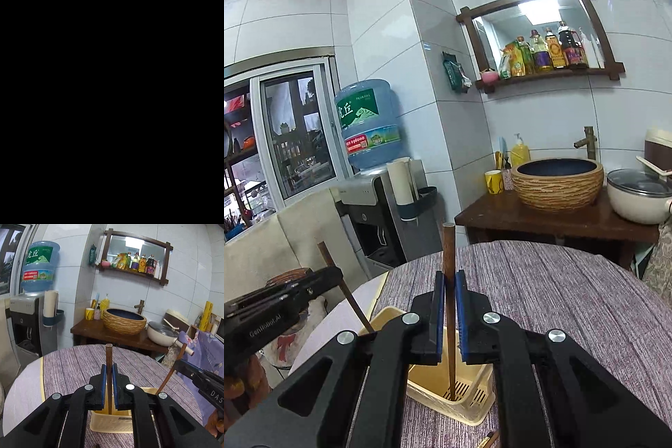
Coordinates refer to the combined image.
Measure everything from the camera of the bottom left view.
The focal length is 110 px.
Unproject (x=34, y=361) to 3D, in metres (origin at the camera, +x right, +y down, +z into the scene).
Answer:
(-0.338, 0.109, 0.363)

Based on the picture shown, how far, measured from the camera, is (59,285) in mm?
693

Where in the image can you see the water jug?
[40,265]

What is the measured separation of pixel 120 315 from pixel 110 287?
33.8cm

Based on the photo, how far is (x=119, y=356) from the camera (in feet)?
1.819

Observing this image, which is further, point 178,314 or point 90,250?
point 178,314

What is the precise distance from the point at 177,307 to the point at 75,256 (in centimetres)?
115.2

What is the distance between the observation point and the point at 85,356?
0.495 metres

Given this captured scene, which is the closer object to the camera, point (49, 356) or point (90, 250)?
point (49, 356)

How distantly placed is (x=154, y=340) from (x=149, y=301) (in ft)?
1.649

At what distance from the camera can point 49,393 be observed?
26.6 cm

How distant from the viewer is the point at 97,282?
1.027 m

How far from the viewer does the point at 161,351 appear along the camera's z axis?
761mm

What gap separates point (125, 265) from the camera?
0.860 meters

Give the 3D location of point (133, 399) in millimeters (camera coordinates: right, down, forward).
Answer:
(15, 44, 63)

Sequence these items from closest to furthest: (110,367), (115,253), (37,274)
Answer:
(110,367)
(37,274)
(115,253)

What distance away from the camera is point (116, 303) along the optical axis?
1099 mm

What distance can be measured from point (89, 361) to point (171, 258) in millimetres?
1309
